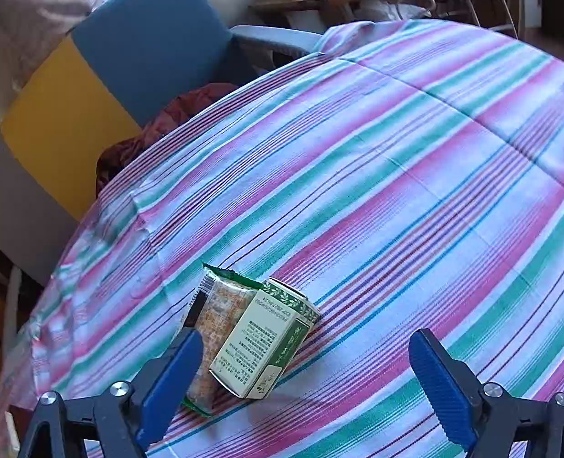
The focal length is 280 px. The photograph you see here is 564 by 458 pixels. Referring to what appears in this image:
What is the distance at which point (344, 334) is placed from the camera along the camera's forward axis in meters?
0.161

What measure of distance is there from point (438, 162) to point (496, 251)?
0.087 meters

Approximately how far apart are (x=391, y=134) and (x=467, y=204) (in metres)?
0.097

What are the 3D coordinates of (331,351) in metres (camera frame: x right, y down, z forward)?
(0.029, 0.075, 0.159)

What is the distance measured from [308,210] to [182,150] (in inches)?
8.50

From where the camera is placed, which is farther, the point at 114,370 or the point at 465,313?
the point at 114,370

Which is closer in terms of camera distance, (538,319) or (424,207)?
(538,319)

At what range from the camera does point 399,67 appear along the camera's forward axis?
28.0 centimetres

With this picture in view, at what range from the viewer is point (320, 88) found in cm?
30.8

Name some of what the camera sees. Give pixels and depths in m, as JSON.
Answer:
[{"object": "green-and-white printed carton", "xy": [268, 343], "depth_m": 0.146}, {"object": "green-edged cracker packet", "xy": [215, 325], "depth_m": 0.173}]

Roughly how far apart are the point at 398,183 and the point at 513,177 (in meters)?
0.097

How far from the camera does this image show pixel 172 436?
0.165 metres

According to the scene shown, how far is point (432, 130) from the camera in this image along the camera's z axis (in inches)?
8.42

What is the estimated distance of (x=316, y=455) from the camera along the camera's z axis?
0.125 m

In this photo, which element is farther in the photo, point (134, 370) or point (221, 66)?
point (221, 66)

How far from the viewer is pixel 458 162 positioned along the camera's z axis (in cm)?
18.8

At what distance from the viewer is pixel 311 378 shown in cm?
15.4

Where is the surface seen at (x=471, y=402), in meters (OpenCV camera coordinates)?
(0.053, 0.048, 0.054)
